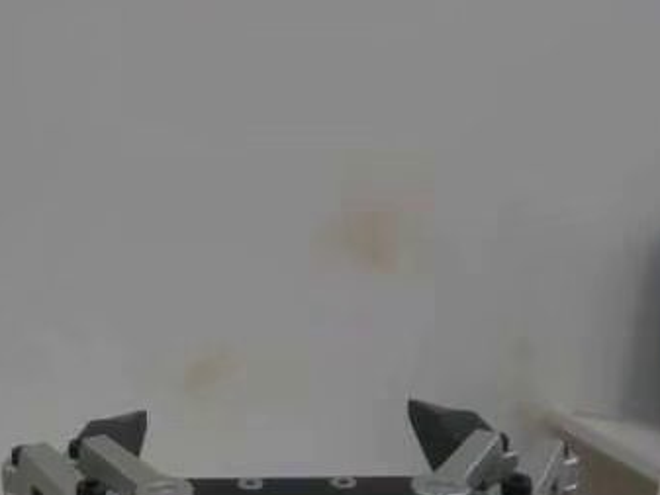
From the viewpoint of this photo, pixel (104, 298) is 68.7 centimeters away.
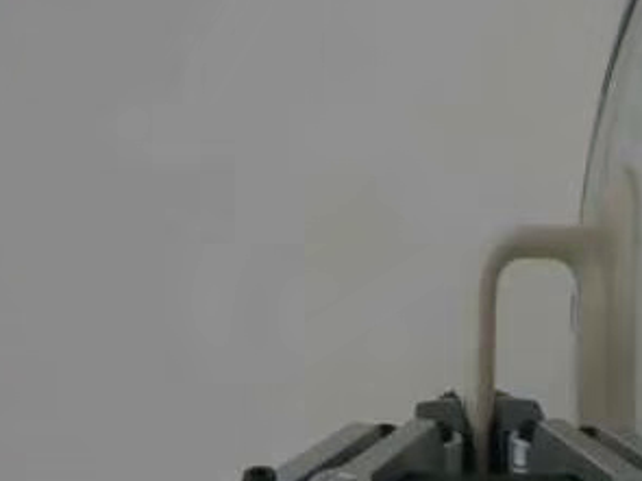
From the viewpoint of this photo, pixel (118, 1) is 56.2 centimeters away.
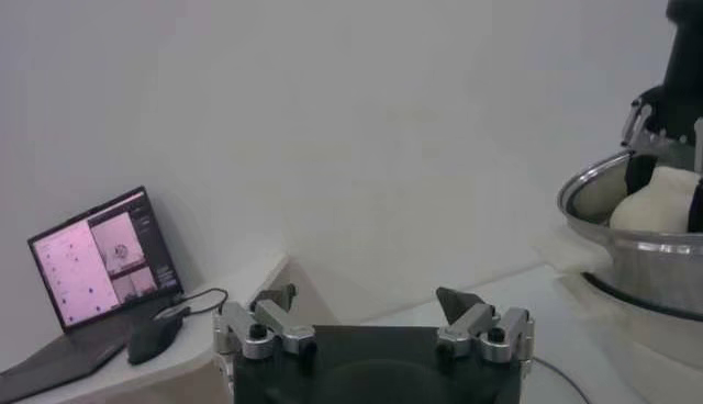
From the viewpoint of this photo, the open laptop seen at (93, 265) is 83.4 centimeters away.
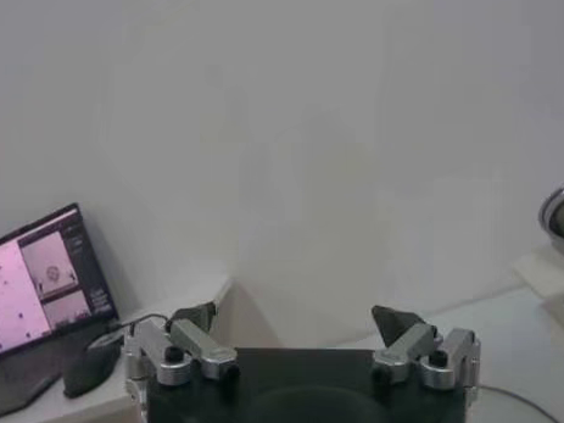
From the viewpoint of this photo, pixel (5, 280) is 86.7 centimeters away.
